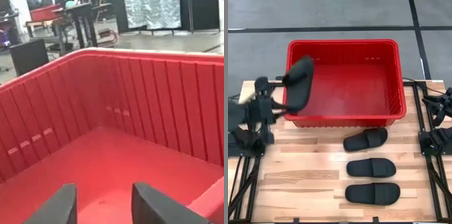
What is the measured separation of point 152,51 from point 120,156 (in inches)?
8.96

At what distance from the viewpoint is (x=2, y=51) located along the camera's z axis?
5.35 meters

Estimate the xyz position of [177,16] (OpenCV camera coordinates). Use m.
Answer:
(1.109, -1.636, 5.878)

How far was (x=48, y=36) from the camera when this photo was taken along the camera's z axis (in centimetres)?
561.2

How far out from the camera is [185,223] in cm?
7.5

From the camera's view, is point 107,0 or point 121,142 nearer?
point 121,142

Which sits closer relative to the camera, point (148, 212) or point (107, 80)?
point (148, 212)

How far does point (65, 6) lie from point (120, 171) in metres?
5.10

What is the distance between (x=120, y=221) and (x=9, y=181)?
30.6 centimetres

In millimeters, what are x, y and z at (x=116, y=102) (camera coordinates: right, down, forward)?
(7, -22, 760)

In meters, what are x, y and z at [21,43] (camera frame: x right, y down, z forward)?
(-1.527, -1.150, 5.382)

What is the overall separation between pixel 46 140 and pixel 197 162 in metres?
0.35

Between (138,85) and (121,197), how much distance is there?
0.752 feet

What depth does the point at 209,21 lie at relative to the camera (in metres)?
5.69

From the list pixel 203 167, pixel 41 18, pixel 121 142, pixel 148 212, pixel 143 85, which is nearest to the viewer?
pixel 148 212

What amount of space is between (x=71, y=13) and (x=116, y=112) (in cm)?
484.2

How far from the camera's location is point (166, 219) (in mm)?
78

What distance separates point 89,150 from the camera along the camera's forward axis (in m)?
0.75

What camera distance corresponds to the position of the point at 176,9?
5.85 meters

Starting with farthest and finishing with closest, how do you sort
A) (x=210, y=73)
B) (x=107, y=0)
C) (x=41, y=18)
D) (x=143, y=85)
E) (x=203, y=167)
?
(x=107, y=0), (x=41, y=18), (x=143, y=85), (x=203, y=167), (x=210, y=73)

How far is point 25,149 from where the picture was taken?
730 mm

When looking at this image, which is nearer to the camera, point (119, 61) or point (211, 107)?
point (211, 107)

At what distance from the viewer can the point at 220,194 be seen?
0.24 m
